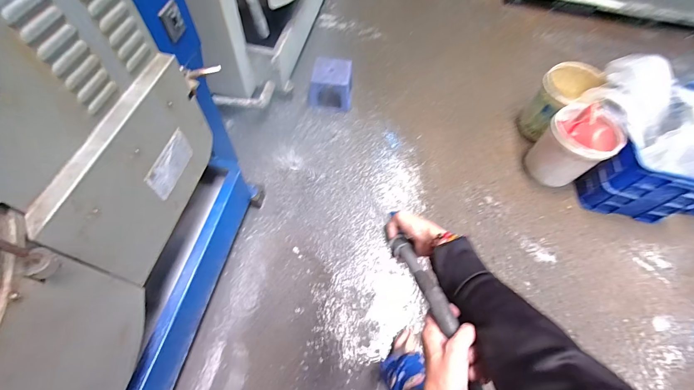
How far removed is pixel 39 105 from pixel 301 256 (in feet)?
3.456

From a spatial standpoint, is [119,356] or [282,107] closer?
[119,356]

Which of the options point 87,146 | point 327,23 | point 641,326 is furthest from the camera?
point 327,23

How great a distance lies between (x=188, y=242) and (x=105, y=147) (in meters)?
0.694

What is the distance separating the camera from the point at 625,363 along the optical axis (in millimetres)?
1275

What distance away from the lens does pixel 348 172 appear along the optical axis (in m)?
1.682

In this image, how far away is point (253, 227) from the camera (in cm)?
149.7

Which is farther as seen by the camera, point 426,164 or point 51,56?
point 426,164

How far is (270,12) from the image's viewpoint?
5.078ft

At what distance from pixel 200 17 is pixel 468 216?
1.552 m

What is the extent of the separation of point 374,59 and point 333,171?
0.966m

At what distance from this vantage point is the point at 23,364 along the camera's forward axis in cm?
48.5

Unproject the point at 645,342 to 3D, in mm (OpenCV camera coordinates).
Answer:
(1275, 634, 1306)

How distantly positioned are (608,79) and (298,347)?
1.972 metres

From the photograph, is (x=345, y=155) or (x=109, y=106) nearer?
(x=109, y=106)

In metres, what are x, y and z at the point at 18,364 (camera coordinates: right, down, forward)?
(-0.516, 0.267, 0.479)

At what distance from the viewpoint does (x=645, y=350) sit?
1291mm

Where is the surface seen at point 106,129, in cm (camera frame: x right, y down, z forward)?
(-54.9, -14.9, 69.7)

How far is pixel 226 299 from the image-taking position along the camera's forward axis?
131.5 cm

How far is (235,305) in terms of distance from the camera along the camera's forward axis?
4.322ft

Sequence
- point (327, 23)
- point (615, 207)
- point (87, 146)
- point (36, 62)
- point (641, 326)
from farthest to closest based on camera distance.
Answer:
point (327, 23)
point (615, 207)
point (641, 326)
point (87, 146)
point (36, 62)

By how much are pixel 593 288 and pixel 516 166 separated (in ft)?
2.228

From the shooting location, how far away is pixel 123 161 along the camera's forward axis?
0.734 metres
